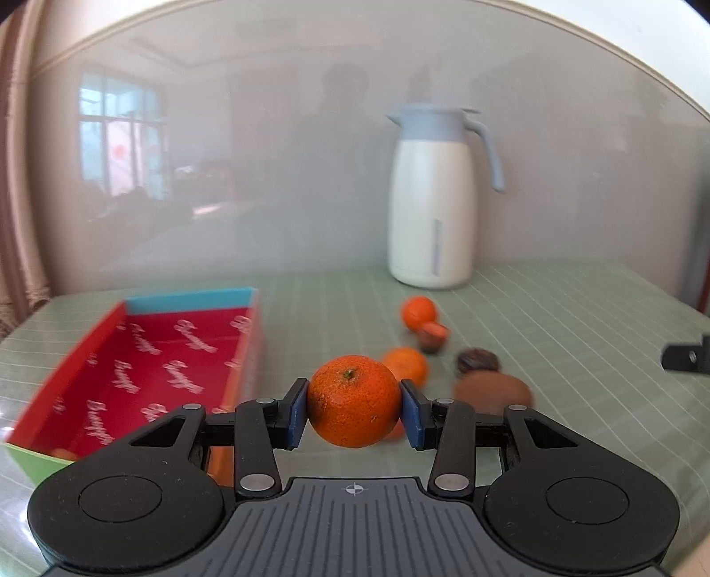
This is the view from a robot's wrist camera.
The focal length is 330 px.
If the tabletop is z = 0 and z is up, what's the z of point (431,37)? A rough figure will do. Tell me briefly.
It's 0.41m up.

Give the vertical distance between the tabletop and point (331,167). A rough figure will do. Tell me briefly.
It's 0.17m up.

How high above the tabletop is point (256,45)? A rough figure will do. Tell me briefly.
Its height is 0.40m.

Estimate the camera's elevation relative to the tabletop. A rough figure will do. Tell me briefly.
The camera is at 0.18m.

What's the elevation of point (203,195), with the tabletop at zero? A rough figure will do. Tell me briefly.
Its height is 0.14m.

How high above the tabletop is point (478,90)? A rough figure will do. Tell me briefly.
It's 0.32m up.

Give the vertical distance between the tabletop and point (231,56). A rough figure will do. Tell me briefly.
It's 0.38m up.

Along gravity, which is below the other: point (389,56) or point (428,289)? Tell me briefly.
It's point (428,289).

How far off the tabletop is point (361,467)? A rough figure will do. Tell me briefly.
It's 0.00m up.

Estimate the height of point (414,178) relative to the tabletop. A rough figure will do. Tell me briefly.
It's 0.15m up.

